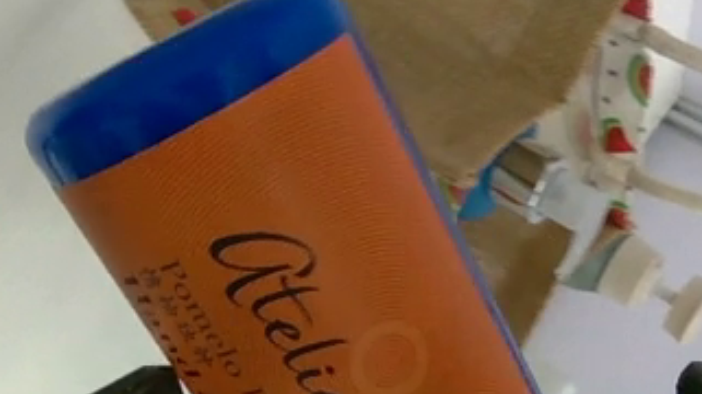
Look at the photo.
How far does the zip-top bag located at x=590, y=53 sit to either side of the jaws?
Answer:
I can't spot any zip-top bag.
